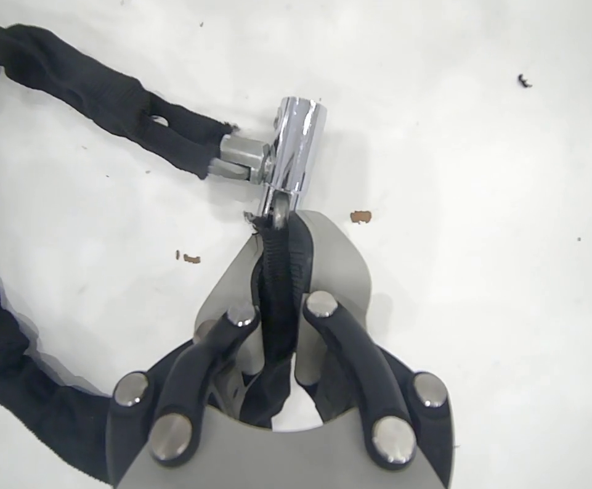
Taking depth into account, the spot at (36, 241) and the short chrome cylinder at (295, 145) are thirteen centimetres apart.
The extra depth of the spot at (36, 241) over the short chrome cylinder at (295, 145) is three centimetres.
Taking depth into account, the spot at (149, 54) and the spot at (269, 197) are eight centimetres apart.
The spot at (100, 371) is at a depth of fifteen centimetres.
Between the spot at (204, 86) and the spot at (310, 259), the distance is eight centimetres.
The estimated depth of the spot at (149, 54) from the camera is twelve centimetres.
